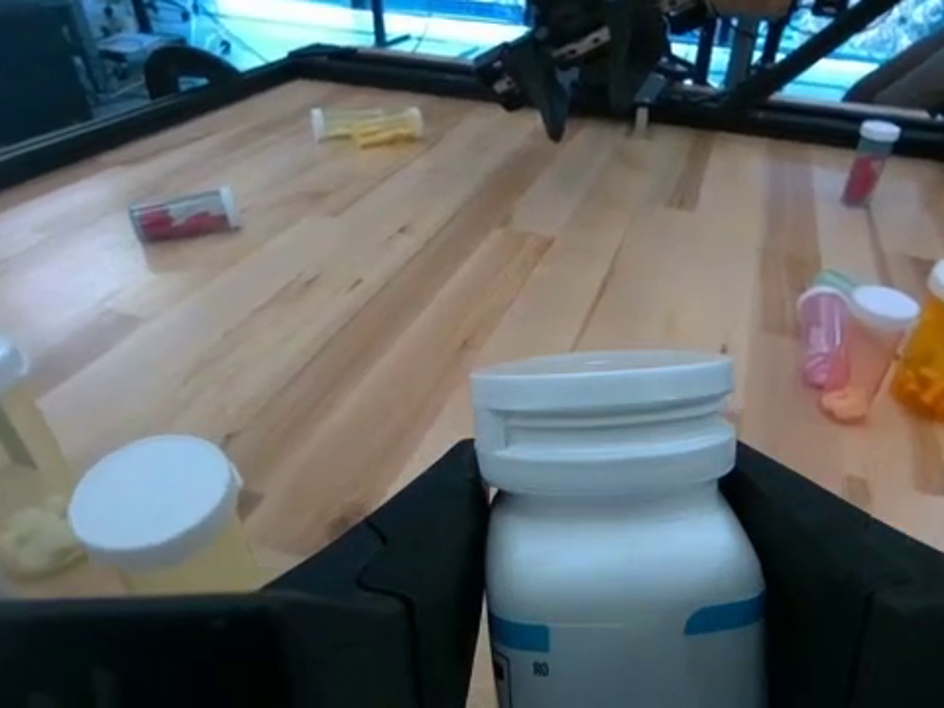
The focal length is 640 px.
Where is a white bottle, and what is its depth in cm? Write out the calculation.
Position in the image: (622, 569)
Opposite edges: (489, 542), (738, 524)
Span in the image = sqrt((738 - 489)^2 + (542 - 524)^2) = 250 px
True span: about 3.3 cm
Distance from the camera = focal length * true span / span in the image = 640 * 3.3 / 250 = 8.4 cm
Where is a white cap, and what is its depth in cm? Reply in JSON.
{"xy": [156, 494], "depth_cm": 11.4}
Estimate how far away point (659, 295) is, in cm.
38.5
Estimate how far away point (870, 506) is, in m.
0.26
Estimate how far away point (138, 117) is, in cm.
57.4
